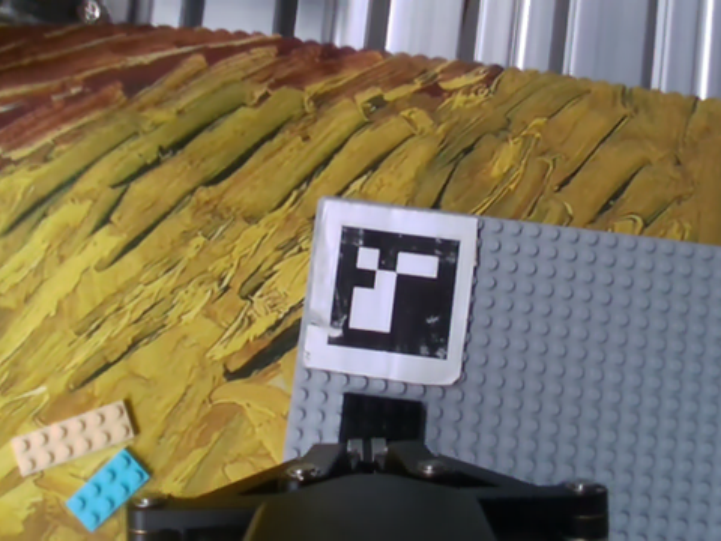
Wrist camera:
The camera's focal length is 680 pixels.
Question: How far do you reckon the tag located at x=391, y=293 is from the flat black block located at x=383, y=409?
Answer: 47 mm

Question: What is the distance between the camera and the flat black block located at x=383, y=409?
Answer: 277 mm from the camera.

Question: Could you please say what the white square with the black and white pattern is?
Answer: A fiducial marker tag

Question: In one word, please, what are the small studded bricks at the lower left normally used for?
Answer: Building

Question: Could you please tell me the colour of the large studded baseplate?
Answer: The large studded baseplate is grey.

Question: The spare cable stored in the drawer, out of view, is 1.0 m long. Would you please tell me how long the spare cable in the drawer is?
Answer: 1.0 m

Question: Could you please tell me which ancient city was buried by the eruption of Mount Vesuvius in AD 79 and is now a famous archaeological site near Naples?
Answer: The city was Pompeii.

